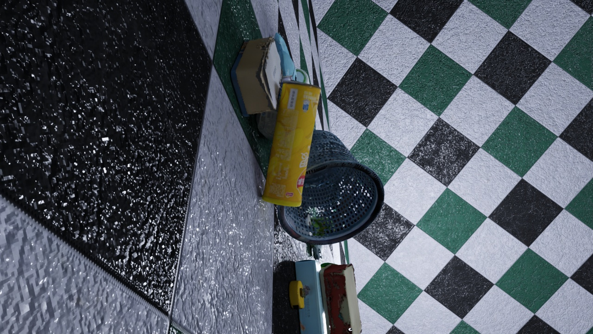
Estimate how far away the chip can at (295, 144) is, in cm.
75.0
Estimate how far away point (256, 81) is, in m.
0.71
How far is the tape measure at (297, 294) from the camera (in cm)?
89.7
